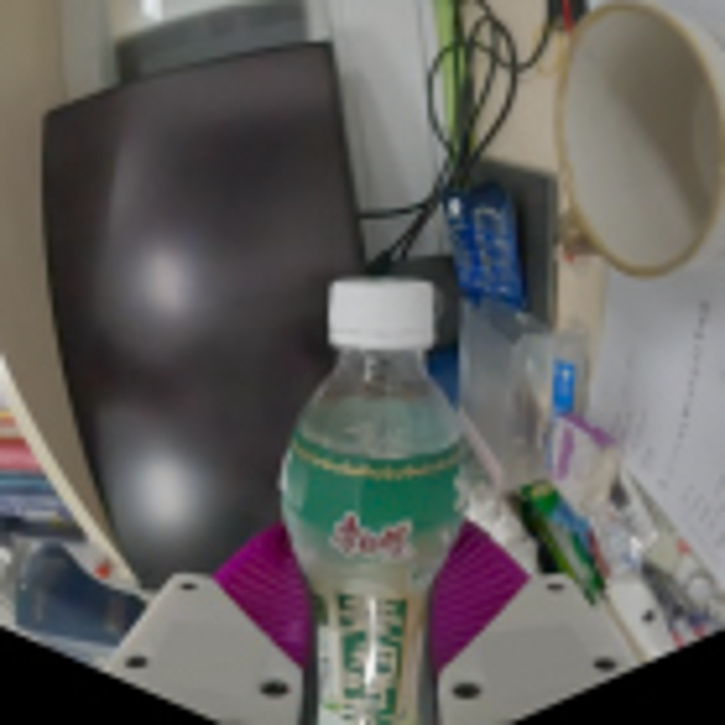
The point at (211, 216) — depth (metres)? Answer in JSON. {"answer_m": 0.386}
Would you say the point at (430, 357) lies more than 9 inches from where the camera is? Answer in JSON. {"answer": true}
